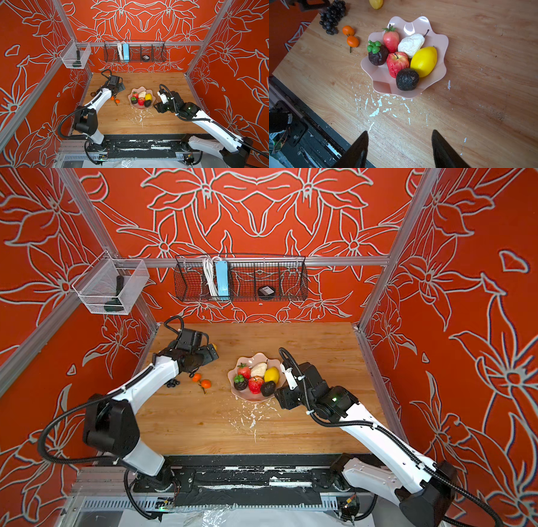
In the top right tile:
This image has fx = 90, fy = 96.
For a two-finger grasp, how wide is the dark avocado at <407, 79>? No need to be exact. 6 cm
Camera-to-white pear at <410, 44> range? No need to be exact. 27 cm
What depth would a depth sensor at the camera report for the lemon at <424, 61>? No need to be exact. 24 cm
